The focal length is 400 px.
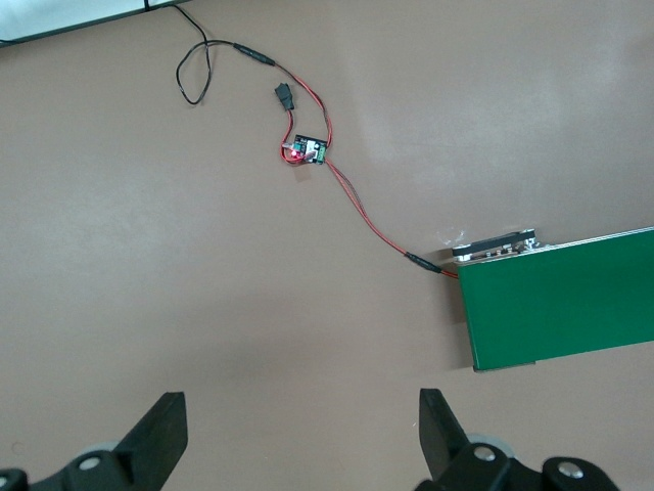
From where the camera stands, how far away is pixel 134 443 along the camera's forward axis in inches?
4.51

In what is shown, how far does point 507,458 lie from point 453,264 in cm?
52.1

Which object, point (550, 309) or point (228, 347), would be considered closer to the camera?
point (550, 309)

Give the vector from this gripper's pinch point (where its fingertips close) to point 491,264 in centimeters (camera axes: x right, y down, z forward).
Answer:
(22.7, -4.3, 36.8)

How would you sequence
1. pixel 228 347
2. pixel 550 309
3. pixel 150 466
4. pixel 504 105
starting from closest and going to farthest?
pixel 150 466 → pixel 550 309 → pixel 504 105 → pixel 228 347

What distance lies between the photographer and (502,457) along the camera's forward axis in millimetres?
103

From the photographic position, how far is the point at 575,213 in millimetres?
584

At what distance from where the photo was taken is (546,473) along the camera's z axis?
9.8cm

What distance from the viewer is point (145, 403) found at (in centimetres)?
66.0

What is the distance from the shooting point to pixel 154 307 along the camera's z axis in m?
0.643

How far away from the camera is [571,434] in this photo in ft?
2.025

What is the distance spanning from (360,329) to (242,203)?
27.0cm

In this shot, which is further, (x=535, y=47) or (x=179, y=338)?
(x=179, y=338)

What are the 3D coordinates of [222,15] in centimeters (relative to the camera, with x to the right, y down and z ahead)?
(-16.2, -35.1, 58.8)

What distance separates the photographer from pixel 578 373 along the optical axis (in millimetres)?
607

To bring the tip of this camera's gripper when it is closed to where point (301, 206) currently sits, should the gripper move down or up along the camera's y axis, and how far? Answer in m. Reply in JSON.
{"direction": "up", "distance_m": 0.130}

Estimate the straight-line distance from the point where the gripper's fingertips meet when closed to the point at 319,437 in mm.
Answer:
540

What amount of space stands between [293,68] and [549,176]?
41.2 cm

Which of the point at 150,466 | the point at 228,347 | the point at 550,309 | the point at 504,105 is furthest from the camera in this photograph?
the point at 228,347

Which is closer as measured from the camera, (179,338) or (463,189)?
(463,189)

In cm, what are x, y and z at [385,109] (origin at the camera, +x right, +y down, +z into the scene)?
(8.2, -20.8, 58.7)

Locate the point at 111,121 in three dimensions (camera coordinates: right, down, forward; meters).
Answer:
(-0.342, -0.202, 0.616)

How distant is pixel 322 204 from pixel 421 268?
7.13 inches

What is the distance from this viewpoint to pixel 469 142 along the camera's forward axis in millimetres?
584

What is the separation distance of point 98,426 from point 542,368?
0.736 metres

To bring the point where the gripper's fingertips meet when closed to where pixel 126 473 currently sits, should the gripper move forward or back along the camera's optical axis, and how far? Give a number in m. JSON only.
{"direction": "back", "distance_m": 0.059}

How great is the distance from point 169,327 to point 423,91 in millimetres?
543
